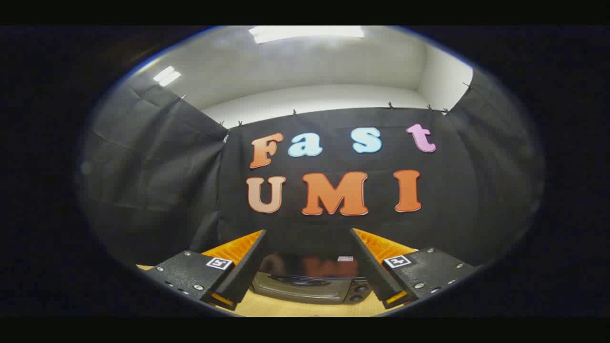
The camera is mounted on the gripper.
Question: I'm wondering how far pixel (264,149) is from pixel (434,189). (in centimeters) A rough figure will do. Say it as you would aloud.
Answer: one hundred thirteen centimetres

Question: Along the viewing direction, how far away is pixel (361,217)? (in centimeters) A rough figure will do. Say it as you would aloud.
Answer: seventy-five centimetres

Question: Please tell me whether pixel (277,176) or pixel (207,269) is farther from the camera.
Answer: pixel (277,176)

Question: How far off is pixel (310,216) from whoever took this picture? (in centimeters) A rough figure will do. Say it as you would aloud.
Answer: eighty-two centimetres

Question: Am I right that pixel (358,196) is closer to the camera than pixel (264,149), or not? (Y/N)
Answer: Y

